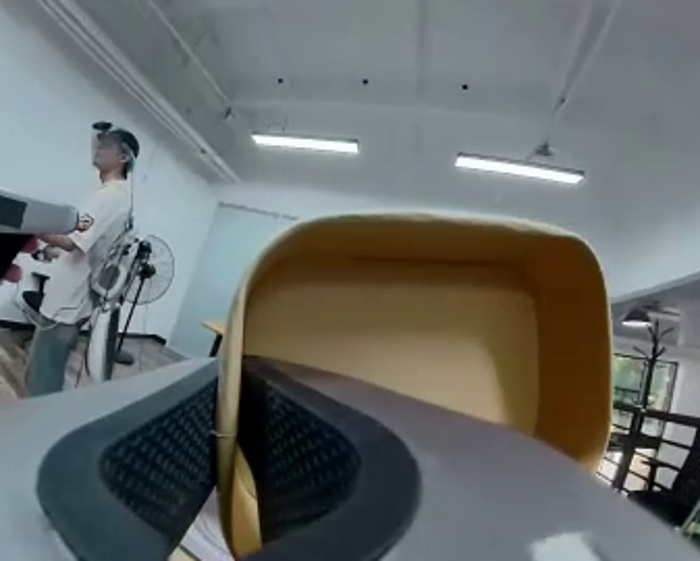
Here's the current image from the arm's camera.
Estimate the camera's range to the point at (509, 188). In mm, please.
4179mm.
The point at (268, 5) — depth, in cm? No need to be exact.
223cm.
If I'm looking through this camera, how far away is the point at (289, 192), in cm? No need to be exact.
442cm.
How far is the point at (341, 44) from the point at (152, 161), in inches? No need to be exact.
104in.
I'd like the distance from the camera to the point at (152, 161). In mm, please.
3138mm.
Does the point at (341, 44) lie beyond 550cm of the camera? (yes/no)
No.
